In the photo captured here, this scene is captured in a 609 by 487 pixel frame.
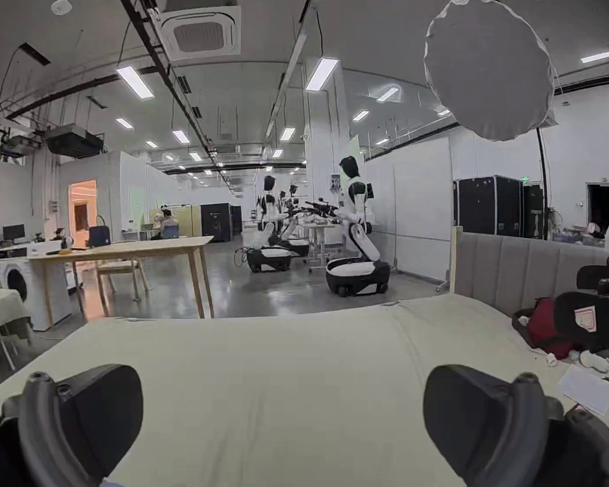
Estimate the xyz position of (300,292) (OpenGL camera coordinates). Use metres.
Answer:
(-0.048, -0.576, -2.901)

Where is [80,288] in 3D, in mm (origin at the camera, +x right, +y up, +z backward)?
(-3487, -704, -2787)

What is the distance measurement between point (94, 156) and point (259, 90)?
5351 mm

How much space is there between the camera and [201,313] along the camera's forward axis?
5.933ft

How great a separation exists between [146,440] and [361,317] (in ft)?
3.06

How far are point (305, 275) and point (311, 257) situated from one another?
1310mm

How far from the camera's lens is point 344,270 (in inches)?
104.40

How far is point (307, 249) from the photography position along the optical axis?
5.04 metres

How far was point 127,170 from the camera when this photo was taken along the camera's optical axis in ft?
18.73

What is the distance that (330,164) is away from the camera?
5971 mm

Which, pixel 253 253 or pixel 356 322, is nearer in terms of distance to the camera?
pixel 356 322

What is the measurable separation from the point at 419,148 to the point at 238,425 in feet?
10.89

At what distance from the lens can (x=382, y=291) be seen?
105.25 inches

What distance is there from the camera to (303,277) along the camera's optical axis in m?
3.54

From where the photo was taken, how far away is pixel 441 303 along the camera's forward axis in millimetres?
1124

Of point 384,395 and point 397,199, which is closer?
point 384,395

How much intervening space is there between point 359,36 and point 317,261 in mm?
5145

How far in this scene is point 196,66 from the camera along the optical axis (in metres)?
5.04

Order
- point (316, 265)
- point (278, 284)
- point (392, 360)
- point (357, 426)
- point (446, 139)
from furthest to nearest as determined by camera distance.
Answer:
1. point (316, 265)
2. point (278, 284)
3. point (446, 139)
4. point (392, 360)
5. point (357, 426)

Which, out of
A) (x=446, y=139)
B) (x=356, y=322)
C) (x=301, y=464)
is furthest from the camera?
(x=446, y=139)

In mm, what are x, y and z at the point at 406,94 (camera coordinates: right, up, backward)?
(3492, 4932, -6935)

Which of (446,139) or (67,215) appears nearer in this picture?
(446,139)

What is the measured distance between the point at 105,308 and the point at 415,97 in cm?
964.4
